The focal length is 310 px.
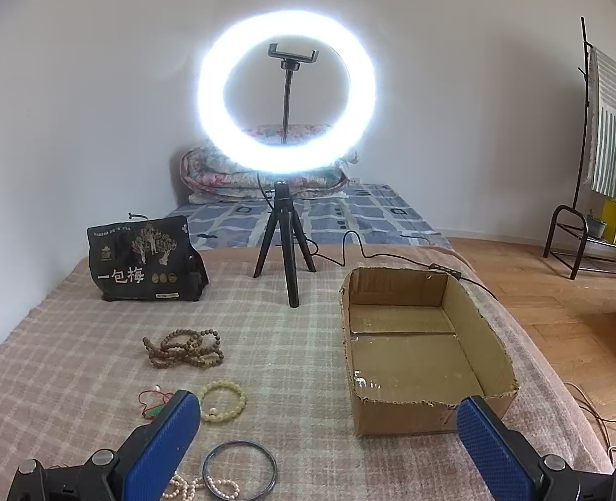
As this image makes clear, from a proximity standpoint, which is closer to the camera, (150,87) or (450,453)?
(450,453)

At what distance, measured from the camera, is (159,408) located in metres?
0.283

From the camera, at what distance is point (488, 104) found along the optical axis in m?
1.503

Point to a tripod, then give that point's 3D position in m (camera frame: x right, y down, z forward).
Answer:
(283, 198), at (-0.041, -0.086, 0.505)

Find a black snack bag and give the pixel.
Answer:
(144, 268)

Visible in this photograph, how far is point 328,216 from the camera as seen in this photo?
3.464ft

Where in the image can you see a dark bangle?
(239, 472)

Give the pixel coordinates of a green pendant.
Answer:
(154, 411)

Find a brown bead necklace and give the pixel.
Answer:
(185, 349)

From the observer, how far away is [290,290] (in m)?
0.510

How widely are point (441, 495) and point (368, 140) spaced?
1713 millimetres

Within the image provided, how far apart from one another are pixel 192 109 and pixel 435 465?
5.435 ft

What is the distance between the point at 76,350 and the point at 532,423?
63.9 centimetres

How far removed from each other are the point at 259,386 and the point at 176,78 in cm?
138.8

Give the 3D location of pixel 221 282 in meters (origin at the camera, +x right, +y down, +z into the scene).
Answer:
(-0.166, 0.057, 0.575)

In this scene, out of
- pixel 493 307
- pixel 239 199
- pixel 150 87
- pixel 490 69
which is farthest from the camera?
pixel 490 69

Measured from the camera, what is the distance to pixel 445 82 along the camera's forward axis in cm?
149.3

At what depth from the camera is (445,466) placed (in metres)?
0.211

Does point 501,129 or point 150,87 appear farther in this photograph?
point 501,129

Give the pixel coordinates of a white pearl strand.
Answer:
(192,492)

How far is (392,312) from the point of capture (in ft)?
1.488

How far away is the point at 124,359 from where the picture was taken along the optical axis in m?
0.365

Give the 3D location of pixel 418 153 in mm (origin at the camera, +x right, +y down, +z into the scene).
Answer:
(623, -582, 1670)
